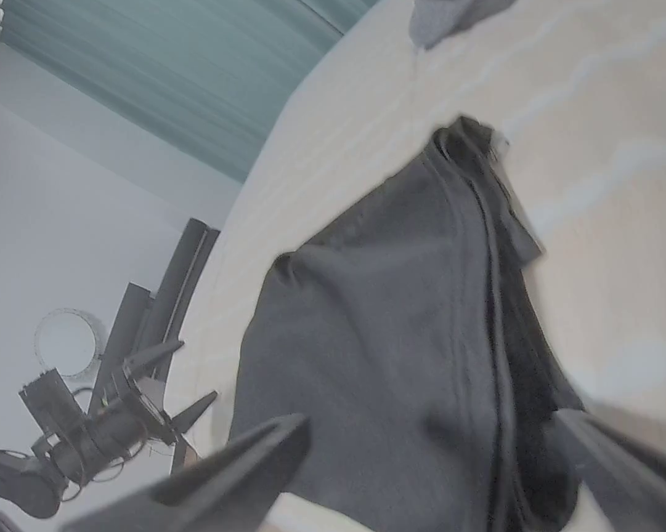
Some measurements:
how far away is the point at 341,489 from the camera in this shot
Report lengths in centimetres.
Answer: 15.8
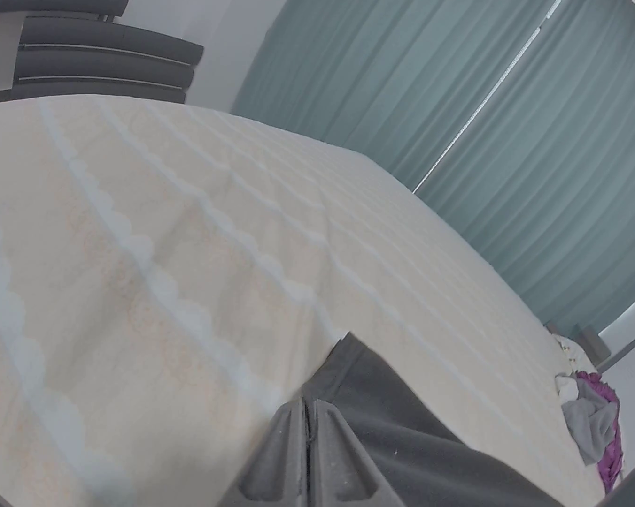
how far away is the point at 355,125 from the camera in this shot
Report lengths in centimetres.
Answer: 154.5
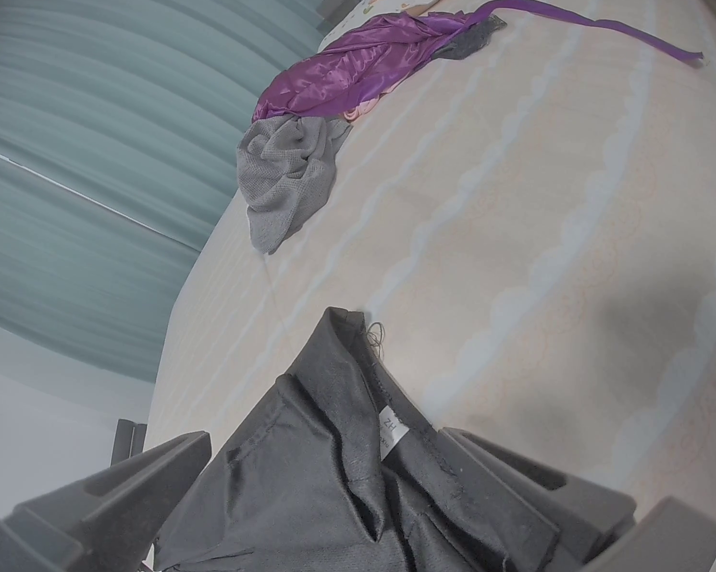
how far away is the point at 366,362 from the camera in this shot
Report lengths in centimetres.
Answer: 15.2
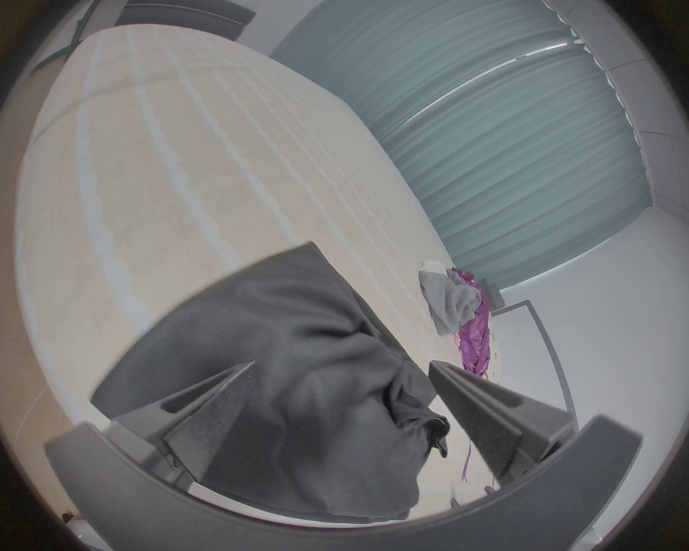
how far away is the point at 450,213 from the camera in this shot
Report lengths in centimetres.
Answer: 137.1
